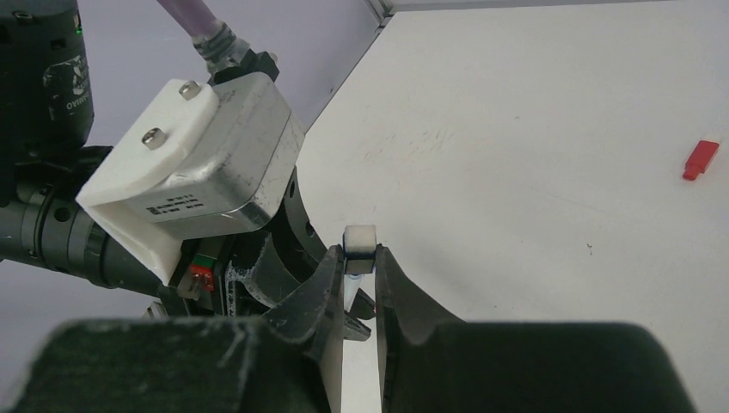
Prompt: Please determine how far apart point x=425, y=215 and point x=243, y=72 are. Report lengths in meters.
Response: From point x=425, y=215 to point x=243, y=72 it is 0.341 m.

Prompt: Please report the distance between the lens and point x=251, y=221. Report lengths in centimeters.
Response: Point x=251, y=221 has a depth from the camera of 9.8 cm.

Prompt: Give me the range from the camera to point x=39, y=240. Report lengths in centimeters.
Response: Seen from the camera, point x=39, y=240 lies at a depth of 15.2 cm.

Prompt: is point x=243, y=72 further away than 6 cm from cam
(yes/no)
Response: yes

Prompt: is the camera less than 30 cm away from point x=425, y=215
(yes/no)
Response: no

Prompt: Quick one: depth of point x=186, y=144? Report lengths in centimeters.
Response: Measured from the camera, point x=186, y=144 is 9.1 cm away.

